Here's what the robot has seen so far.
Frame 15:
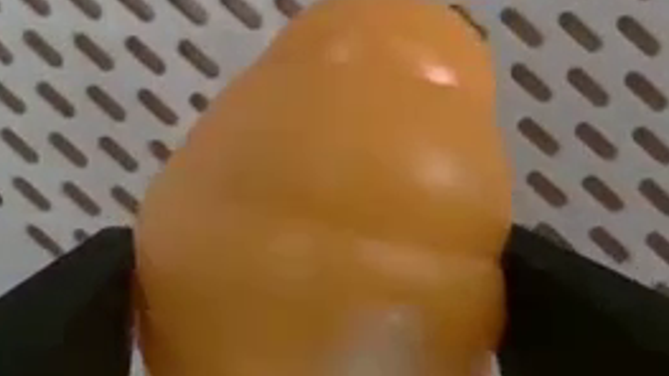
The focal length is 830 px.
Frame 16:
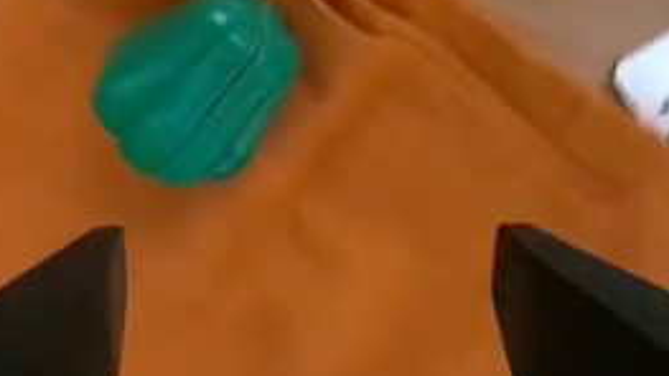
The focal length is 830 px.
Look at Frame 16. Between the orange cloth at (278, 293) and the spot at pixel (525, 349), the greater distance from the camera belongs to the orange cloth at (278, 293).
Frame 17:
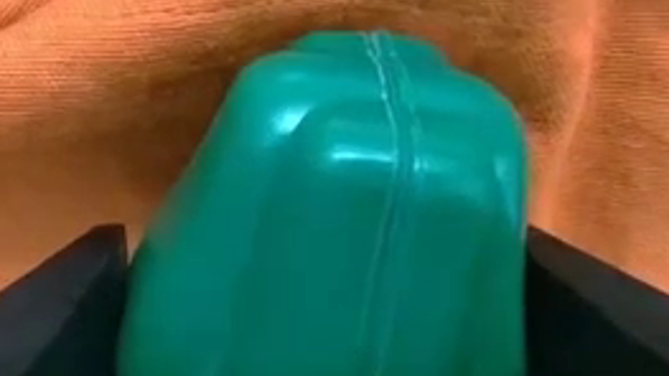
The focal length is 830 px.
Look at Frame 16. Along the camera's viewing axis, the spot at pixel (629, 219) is 24 centimeters out.
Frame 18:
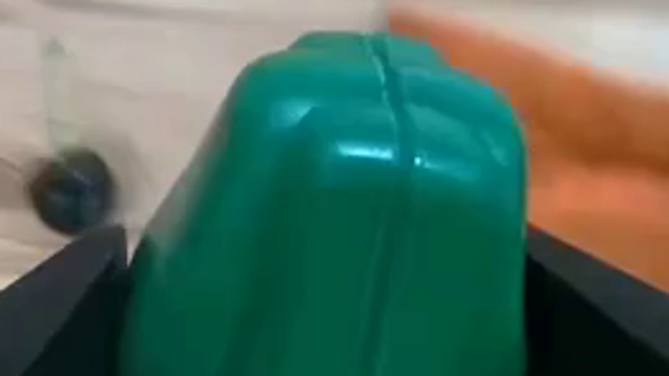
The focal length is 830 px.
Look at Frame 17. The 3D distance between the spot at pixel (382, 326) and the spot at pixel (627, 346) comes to 2 centimeters.
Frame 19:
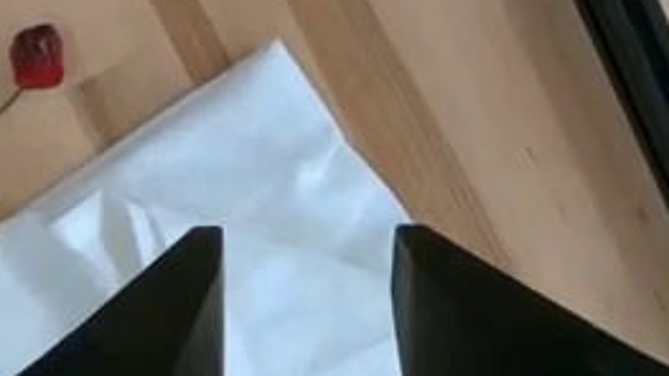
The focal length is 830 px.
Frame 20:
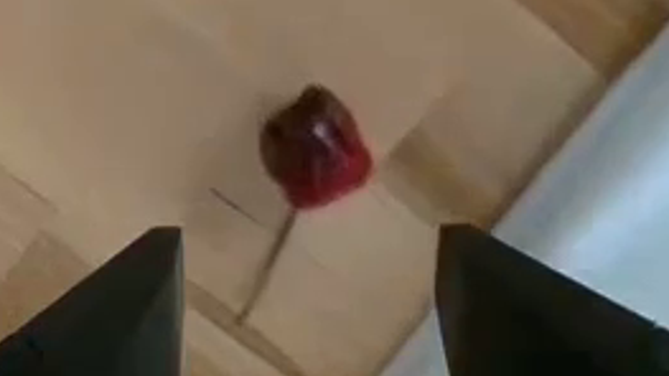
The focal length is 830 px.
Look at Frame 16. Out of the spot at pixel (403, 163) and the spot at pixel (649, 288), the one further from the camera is the spot at pixel (403, 163).
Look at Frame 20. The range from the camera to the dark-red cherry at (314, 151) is 15 centimeters.
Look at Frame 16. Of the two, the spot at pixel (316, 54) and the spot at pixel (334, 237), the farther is the spot at pixel (334, 237).
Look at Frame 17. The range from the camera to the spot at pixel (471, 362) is 9 centimeters.
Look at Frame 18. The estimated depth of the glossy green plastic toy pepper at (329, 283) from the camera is 8 centimeters.
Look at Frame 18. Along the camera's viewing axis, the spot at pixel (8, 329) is 7 centimeters out.
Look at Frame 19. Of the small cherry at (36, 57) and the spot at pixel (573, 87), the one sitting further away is the spot at pixel (573, 87).
